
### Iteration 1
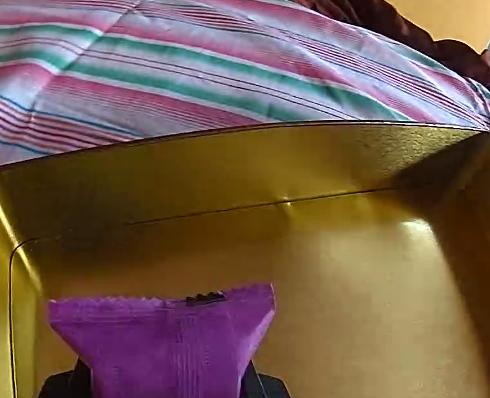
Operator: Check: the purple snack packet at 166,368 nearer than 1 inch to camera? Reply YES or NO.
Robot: NO.
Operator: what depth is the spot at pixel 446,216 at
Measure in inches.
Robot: 9.1 inches.
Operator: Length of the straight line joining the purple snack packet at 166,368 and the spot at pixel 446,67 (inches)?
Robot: 16.4 inches.
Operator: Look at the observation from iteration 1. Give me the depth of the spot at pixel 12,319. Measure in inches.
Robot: 5.4 inches.
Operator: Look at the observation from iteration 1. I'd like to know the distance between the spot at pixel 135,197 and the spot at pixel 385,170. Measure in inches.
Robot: 5.3 inches.

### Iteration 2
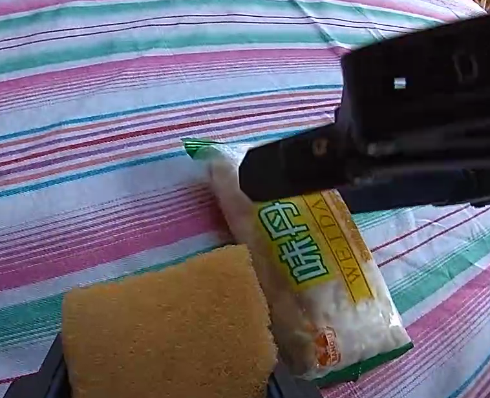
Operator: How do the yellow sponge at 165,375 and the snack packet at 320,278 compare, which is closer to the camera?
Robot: The yellow sponge.
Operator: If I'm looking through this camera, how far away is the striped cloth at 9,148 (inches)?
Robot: 5.8 inches.
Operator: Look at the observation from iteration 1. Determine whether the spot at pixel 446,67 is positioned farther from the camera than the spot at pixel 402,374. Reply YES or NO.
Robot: YES.
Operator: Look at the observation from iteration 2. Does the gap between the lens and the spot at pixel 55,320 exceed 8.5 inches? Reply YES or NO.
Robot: NO.
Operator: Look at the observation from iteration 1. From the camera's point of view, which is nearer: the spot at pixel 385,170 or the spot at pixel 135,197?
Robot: The spot at pixel 135,197.
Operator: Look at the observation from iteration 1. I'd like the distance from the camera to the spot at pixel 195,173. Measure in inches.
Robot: 6.6 inches.
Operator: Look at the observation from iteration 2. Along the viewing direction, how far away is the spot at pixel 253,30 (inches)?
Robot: 10.1 inches.
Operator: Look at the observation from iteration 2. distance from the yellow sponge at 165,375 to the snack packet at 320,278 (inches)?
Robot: 2.6 inches.
